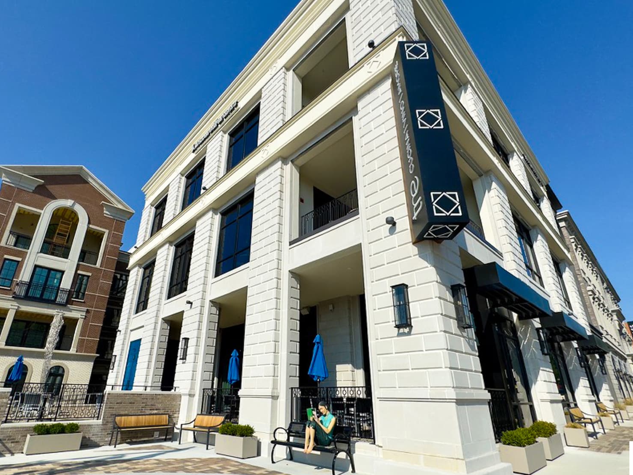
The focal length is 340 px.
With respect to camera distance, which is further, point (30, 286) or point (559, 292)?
point (30, 286)

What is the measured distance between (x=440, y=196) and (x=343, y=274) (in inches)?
214

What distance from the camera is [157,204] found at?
26.5 meters

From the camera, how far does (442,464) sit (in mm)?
6504

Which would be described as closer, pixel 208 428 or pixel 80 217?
pixel 208 428

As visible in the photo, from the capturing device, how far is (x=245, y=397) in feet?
35.4

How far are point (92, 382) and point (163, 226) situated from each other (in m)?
19.5

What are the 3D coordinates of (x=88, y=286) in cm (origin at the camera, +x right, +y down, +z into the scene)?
(-2122, 452, 3005)

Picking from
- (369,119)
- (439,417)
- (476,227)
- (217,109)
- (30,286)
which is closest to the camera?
(439,417)

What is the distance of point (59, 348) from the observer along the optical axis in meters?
27.4

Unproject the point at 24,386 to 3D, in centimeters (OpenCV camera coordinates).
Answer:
(-1185, 603, 1294)

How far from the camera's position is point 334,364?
549 inches

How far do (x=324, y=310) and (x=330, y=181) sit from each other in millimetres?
5824

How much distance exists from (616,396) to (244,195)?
33645 mm

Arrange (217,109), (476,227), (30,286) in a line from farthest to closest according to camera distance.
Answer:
1. (30,286)
2. (217,109)
3. (476,227)

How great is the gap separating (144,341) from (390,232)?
54.5 feet

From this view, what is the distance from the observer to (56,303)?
2754cm

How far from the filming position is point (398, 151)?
9.40 m

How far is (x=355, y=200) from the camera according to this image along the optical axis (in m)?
14.9

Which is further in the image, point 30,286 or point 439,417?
point 30,286

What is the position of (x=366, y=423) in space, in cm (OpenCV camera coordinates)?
(139, 525, 966)

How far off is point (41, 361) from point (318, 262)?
27640 millimetres

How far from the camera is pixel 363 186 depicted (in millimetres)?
10148
